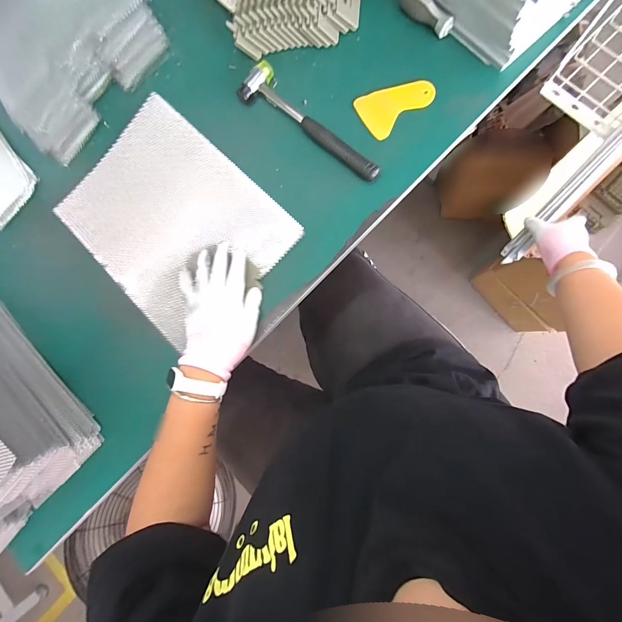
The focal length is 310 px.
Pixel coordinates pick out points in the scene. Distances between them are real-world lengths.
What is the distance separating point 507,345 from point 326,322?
805 millimetres

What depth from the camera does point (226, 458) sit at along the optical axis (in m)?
0.509

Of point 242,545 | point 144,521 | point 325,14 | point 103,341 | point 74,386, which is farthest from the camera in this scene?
point 103,341

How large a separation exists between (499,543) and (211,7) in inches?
28.69

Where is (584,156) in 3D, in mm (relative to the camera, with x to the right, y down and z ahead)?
(511, -287, 576)

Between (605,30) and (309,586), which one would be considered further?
(605,30)

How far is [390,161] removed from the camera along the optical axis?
1.408 feet

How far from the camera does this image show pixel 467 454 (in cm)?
22.6

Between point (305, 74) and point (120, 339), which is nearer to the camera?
point (305, 74)

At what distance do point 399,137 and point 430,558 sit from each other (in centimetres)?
46.4

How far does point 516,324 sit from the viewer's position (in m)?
0.977

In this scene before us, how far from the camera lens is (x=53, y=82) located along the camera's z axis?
1.455 ft

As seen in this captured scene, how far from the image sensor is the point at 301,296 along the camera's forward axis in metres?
0.439

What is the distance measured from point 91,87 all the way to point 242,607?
672 mm

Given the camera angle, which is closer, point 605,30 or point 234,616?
point 234,616

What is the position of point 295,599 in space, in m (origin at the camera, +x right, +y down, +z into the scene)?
(-0.011, 0.204, 0.218)

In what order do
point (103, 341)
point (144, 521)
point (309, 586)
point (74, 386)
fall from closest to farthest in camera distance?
point (309, 586)
point (144, 521)
point (74, 386)
point (103, 341)

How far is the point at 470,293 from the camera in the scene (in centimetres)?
109.9

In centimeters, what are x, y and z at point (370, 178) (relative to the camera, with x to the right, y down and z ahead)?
(8.1, -18.0, 41.8)

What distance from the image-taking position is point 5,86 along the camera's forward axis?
45.1 centimetres

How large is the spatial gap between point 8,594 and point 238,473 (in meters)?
1.418

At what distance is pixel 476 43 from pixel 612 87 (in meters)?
0.377

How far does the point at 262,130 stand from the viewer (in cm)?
45.7
